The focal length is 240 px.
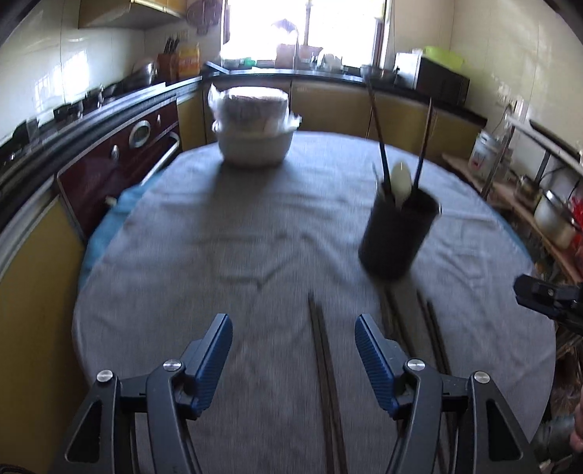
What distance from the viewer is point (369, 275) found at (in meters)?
0.288

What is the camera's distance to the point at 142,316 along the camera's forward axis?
0.722ft

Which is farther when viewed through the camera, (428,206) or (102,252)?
(102,252)

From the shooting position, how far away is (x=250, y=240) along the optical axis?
1.058ft

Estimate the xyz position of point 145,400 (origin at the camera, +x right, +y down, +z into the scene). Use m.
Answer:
(-0.052, 0.056, 0.058)

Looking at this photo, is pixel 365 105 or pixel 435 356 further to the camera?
pixel 365 105

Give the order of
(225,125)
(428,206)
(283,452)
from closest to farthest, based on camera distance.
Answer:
(283,452), (428,206), (225,125)

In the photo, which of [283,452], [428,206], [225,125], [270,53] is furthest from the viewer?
[270,53]

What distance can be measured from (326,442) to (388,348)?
0.138 metres

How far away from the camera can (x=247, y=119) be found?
16.19 inches

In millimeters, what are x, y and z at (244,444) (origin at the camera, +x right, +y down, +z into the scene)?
(-39, 168, 139)

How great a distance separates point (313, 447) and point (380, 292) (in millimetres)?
188

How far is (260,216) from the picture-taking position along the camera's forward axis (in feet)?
1.190

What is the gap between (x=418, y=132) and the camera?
1168 millimetres

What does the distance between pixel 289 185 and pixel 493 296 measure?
1.323 feet

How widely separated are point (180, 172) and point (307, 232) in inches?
12.67

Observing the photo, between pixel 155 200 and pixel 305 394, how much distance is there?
389mm

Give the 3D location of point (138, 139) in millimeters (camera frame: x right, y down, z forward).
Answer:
(-372, -249, 472)

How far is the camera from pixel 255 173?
1.540 ft

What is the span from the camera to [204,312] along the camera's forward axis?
23.5 cm

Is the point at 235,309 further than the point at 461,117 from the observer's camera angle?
No

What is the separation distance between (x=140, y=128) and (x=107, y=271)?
0.400m

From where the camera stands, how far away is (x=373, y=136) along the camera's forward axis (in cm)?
119.5
